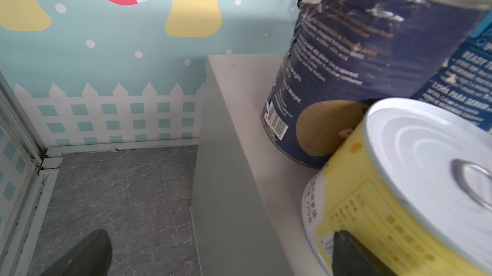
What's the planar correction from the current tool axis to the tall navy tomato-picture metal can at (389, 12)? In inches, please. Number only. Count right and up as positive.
[2.7, 3.2]
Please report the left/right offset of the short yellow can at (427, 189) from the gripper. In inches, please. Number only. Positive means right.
2.9
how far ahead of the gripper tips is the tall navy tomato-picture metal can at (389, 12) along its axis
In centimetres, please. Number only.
3.3
